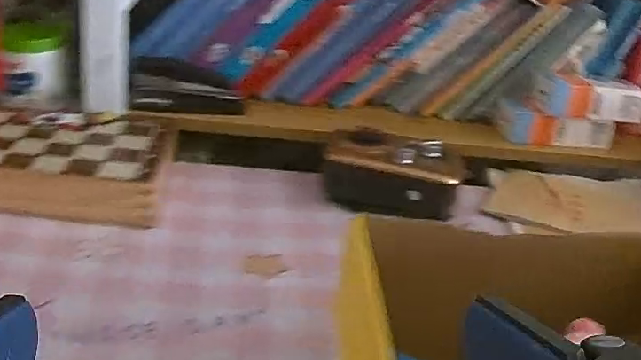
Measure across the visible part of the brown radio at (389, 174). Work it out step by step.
Physical size ~ 13.3 cm
Edge pixels: (322, 166), (461, 183)
Size in the image = sqrt((461 - 322)**2 + (183 - 166)**2) = 140 px
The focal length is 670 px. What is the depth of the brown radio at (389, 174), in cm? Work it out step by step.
Distance from the camera = focal length * physical size / size in the image = 670 * 13.3 / 140 = 63.6 cm
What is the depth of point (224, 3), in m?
0.738
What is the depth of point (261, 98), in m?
0.775
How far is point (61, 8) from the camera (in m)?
0.875
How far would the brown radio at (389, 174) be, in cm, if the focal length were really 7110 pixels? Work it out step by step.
Distance from the camera = focal length * physical size / size in the image = 7110 * 13.3 / 140 = 675.5 cm
